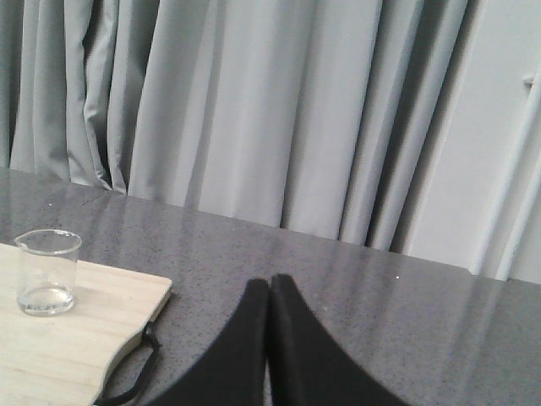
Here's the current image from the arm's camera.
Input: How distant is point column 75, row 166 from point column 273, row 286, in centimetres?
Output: ~77.3 cm
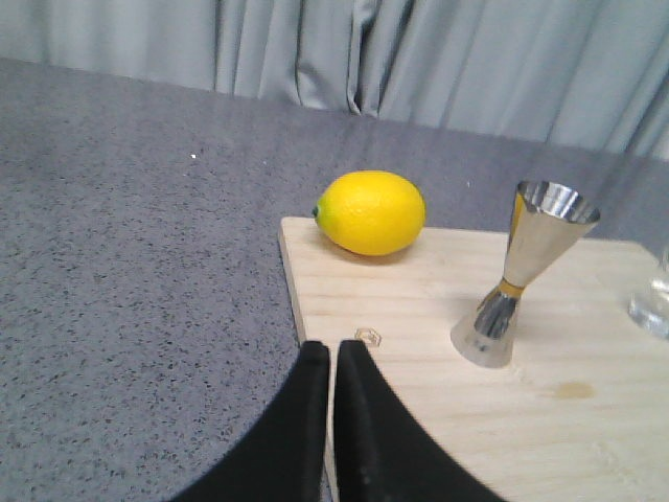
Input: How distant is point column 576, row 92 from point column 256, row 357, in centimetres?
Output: ~71.5 cm
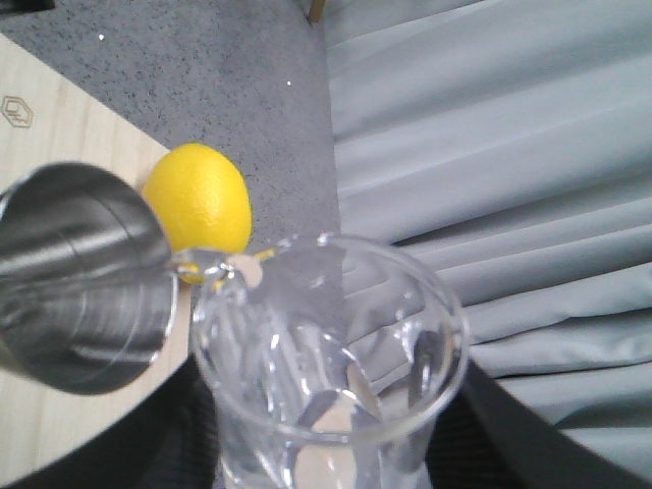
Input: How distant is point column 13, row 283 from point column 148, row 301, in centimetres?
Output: ~2.7 cm
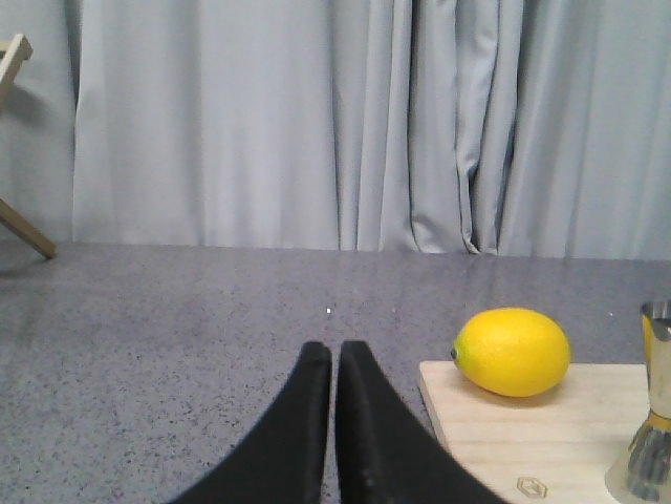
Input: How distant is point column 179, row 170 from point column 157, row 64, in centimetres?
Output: ~13.7 cm
